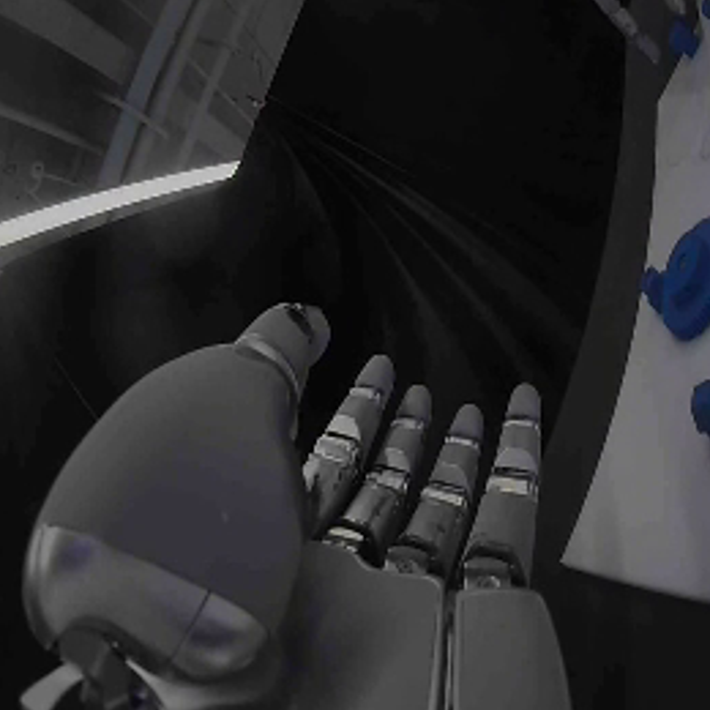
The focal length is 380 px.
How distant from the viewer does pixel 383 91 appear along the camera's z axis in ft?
4.215

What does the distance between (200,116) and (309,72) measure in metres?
1.849

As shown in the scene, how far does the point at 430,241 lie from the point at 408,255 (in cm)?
9.6

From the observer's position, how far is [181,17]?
1966 millimetres

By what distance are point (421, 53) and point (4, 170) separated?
234.8 cm

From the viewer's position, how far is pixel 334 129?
1370 mm

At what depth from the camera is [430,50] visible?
1208 millimetres

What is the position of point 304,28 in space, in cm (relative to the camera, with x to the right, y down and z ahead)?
(-15.4, -110.6, 135.2)

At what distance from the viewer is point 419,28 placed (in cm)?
120.6

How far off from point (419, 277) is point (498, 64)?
0.683 metres

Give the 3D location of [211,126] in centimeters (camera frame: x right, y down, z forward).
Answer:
(-120.3, -162.8, 289.0)

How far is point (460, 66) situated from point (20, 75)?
7.331ft

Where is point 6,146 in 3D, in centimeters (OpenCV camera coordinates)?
(-198.1, -99.2, 139.3)

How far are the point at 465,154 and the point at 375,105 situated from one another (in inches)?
14.58

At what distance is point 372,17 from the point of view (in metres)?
1.257

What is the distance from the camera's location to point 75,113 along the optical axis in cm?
168.2

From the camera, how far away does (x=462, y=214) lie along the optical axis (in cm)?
122.9

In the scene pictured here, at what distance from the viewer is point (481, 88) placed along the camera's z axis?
45.83 inches
